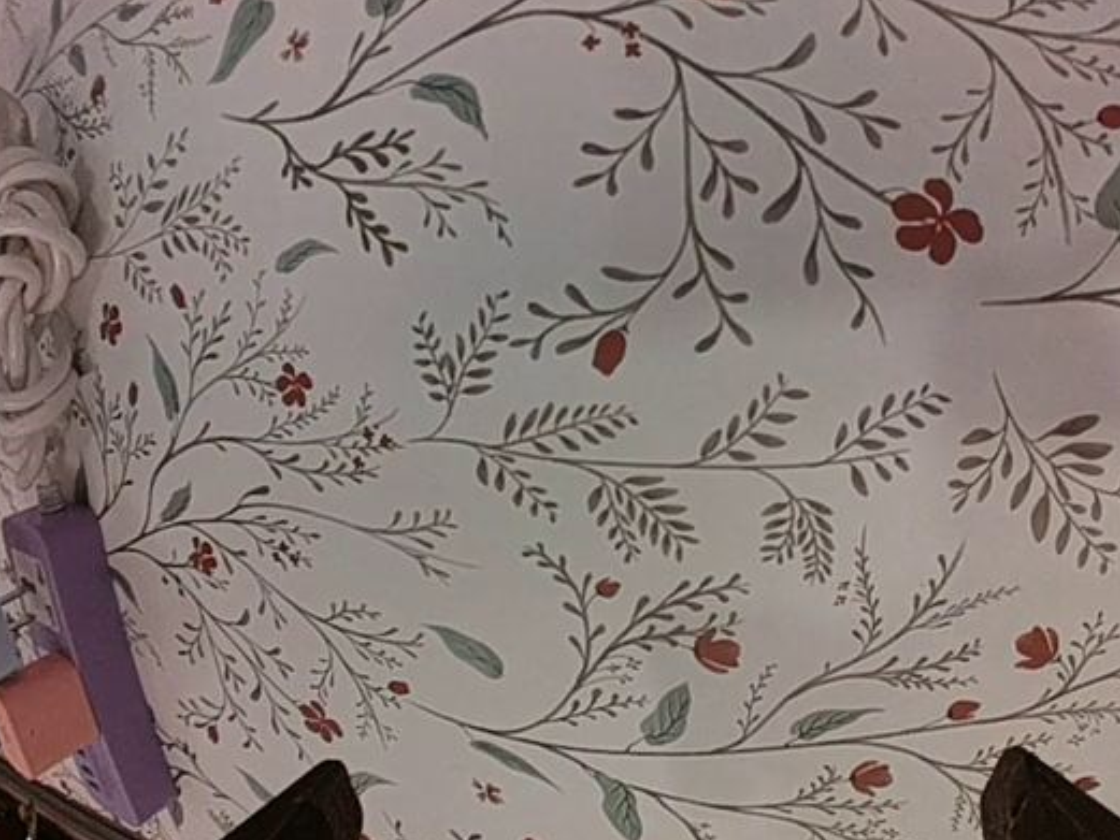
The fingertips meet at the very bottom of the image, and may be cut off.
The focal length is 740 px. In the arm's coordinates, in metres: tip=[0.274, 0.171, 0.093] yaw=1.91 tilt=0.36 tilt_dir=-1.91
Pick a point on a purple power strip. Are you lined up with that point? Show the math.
Purple power strip: at (54, 551)
Going straight down, the gripper lands at: (768, 576)
Error right in the image ≈ -0.279 m
Error up in the image ≈ -0.019 m, after correcting for the viewing angle (in raw pixels, the point is above the landing spot)
Image right, in the arm's axes = (cos(yaw), sin(yaw)) = (cos(1.91), sin(1.91)) = (-0.333, 0.943)
Image up, in the arm's axes = (-sin(yaw), cos(yaw)) = (-0.943, -0.333)
Move = error right × image right + error up × image up = -0.279 × (-0.333, 0.943) + (-0.019) × (-0.943, -0.333) = (0.111, -0.257) m
New position = tip + move = (0.274, 0.171) + (0.111, -0.257) = (0.385, -0.086) m
Length of the move = √(0.111² + (-0.257)²) = 0.280 m
Lined up (within 0.02 m)? 0.280 ≥ 0.02, so no
